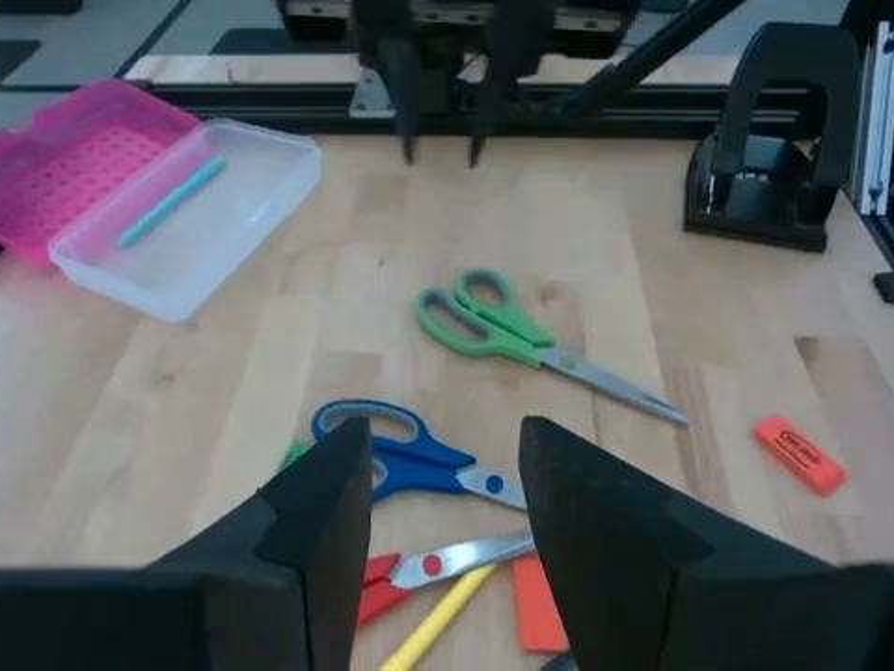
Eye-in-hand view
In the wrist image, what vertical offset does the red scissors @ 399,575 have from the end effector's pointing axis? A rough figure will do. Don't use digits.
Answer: Sixteen centimetres down.
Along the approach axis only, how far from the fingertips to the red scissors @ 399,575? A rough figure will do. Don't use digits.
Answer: Fifteen centimetres.
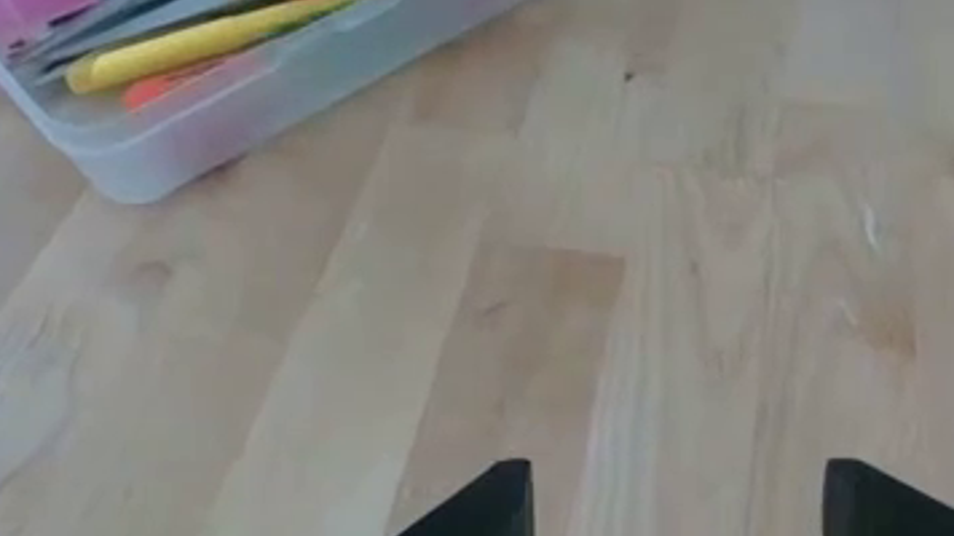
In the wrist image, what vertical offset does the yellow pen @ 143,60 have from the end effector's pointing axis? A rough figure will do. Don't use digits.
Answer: Five centimetres up.
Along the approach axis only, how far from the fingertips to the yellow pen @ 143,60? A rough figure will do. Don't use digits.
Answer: Twenty-four centimetres.
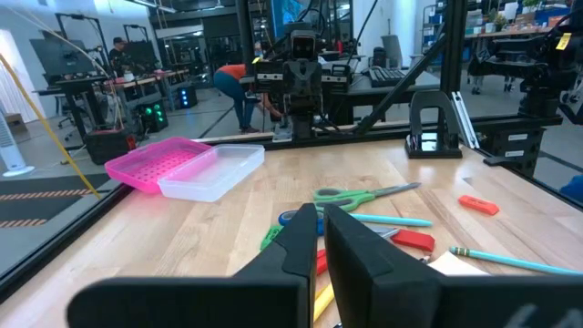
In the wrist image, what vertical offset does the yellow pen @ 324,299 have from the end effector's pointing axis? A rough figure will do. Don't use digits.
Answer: Sixteen centimetres down.
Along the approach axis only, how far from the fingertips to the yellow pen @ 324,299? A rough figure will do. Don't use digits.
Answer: Thirteen centimetres.
